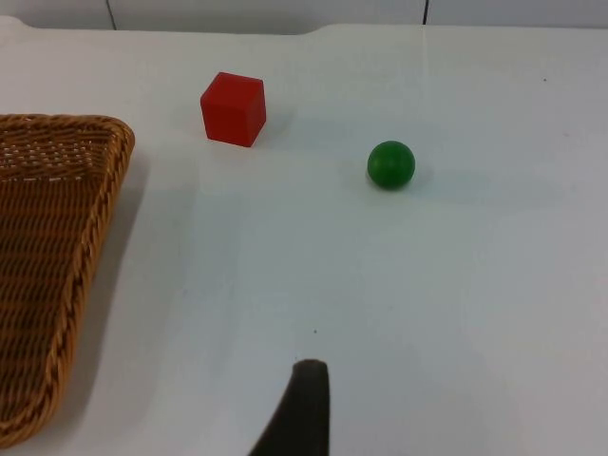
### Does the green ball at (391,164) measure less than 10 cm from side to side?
Yes.

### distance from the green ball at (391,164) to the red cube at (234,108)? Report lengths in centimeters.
About 15.9 cm.

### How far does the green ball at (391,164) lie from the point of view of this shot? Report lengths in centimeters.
About 51.3 cm.

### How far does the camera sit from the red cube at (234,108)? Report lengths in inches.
About 21.6 in.

